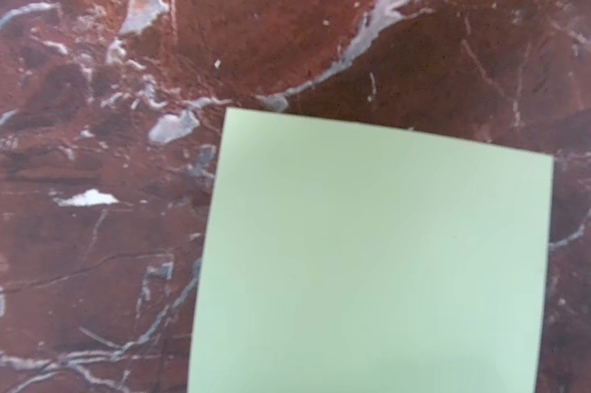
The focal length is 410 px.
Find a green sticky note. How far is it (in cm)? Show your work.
Pixel: (371, 295)
Endpoints: (197, 305), (538, 349)
Apparent size = √((538 − 197)² + (349 − 305)²) = 344 px
Real size ≈ 7.9 cm
Depth = focal length × real size ÷ apparent size = 410 × 7.9 ÷ 344 = 9.4 cm
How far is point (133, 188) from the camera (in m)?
0.106
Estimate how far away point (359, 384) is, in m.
0.090
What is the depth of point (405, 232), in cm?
9.3
